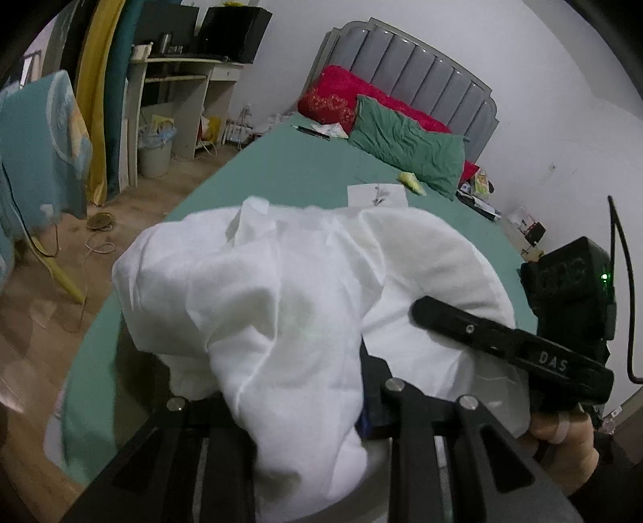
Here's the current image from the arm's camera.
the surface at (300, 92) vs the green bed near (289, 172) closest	the green bed near (289, 172)
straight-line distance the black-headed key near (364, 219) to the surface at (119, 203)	not in this picture
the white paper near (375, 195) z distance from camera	24.2 centimeters
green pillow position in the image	(406, 141)
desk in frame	yes
